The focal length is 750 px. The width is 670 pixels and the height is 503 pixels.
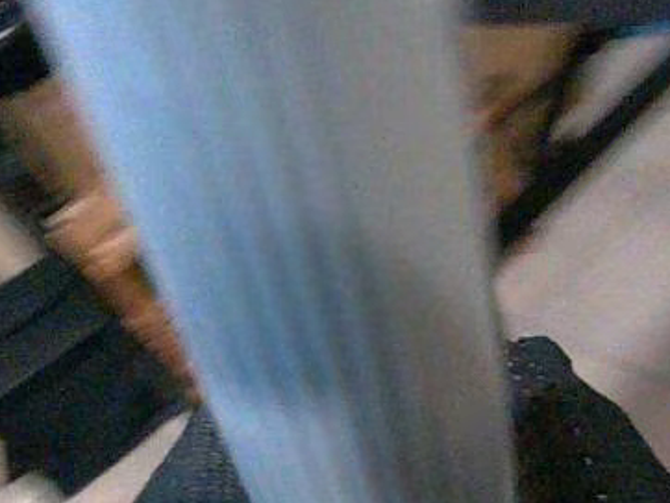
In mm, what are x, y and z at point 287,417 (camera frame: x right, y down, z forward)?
(-4, 13, 58)

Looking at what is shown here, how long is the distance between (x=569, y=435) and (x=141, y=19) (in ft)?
0.175

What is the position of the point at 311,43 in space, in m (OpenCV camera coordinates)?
(-0.001, -0.013, 0.048)

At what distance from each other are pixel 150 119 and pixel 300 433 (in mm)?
26

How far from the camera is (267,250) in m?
0.054

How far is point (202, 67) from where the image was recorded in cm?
4.8

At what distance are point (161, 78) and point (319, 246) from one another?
0.051ft

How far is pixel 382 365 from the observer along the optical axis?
0.057 meters

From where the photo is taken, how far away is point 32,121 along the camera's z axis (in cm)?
101.3

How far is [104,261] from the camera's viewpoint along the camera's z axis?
858 mm

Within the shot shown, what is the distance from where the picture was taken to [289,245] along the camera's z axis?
5.3 centimetres

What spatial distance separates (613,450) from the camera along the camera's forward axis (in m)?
0.069

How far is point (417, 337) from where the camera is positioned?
0.058 metres

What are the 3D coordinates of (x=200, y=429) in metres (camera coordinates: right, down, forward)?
(-0.014, 0.019, 0.076)

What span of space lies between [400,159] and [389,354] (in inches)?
0.59

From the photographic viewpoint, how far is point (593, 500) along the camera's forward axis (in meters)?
0.063
